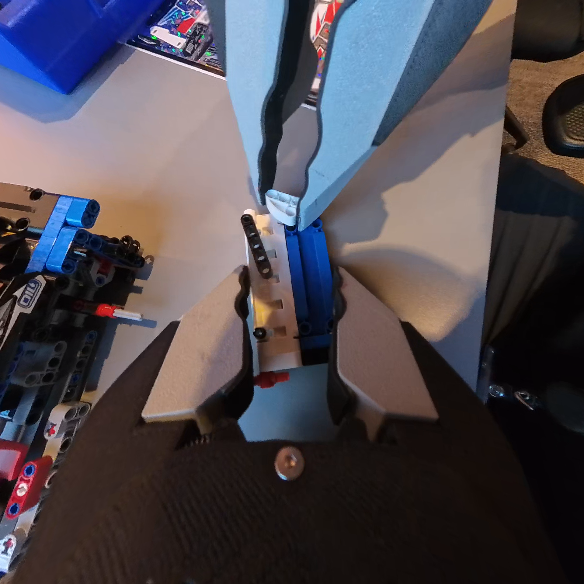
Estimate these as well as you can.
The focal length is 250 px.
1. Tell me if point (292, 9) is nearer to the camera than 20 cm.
Yes.
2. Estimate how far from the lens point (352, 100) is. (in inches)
Approximately 3.5 in.
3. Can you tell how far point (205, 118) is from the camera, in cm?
Approximately 18.8 cm.
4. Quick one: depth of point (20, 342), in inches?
Approximately 4.2 in.
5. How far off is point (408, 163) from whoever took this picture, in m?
Approximately 0.170 m.
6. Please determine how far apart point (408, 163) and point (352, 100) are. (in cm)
Approximately 10.3 cm.
